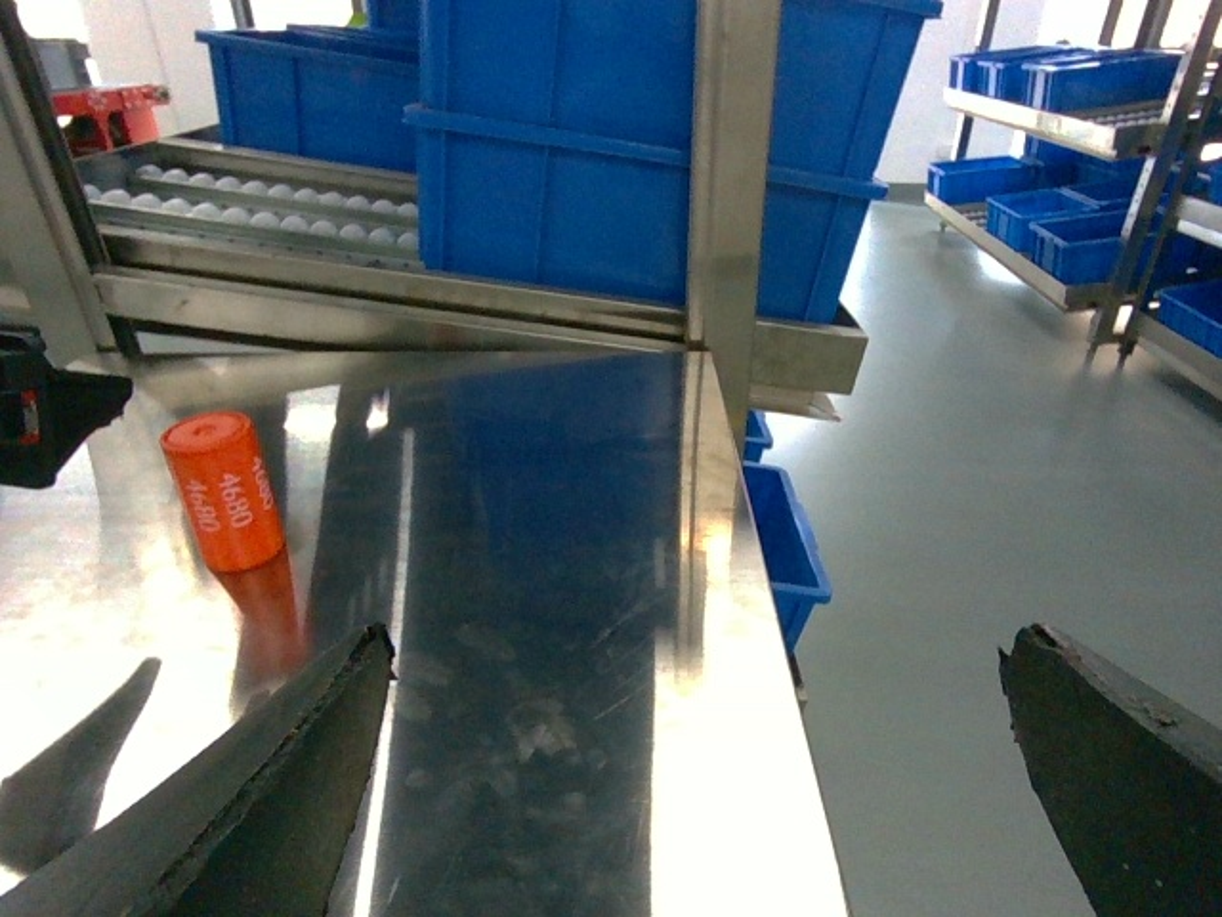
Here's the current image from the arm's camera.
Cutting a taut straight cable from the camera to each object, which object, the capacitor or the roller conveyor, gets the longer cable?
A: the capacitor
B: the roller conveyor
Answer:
B
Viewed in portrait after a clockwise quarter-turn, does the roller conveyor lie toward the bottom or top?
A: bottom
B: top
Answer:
B
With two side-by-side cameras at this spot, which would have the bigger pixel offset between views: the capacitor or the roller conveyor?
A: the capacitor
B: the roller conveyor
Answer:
A
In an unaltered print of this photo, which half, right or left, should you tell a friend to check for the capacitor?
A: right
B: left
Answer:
B
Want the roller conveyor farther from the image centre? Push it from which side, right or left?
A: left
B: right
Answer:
B
